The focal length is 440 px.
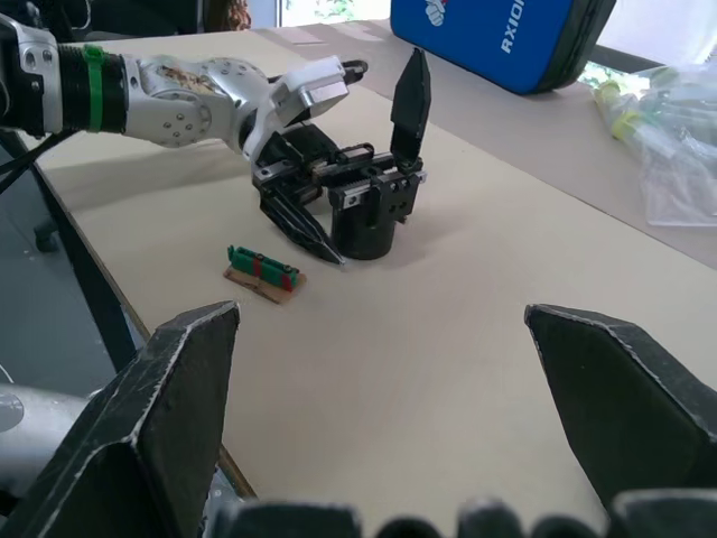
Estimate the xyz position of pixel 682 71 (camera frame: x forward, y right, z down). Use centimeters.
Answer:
(57.1, 42.3, -26.3)

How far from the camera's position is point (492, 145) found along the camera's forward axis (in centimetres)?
49.0

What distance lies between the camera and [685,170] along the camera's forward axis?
1.480 ft

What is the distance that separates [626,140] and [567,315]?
54.7cm

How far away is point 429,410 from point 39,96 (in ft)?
1.019

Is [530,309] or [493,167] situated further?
[493,167]

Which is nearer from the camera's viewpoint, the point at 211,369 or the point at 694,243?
the point at 211,369

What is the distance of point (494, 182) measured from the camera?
0.428m

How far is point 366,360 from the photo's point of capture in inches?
9.87

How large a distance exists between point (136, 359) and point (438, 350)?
213 millimetres

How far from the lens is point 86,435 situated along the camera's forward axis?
0.187 ft

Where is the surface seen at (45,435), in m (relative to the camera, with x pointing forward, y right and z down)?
(0.350, -0.254, 0.132)

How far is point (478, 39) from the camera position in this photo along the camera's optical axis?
0.657 metres

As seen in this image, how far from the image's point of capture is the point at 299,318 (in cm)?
26.9

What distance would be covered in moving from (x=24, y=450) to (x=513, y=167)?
1.641 feet

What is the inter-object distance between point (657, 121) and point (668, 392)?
1.918ft

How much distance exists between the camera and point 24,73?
10.66 inches

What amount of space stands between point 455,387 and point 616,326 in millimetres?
177

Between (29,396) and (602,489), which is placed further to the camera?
(29,396)

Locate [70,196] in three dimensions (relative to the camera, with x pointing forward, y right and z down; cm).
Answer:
(33.4, -22.4, -5.7)

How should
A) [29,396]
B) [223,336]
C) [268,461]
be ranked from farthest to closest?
[29,396] > [268,461] > [223,336]

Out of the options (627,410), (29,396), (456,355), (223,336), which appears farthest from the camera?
(29,396)

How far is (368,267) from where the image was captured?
1.022 ft
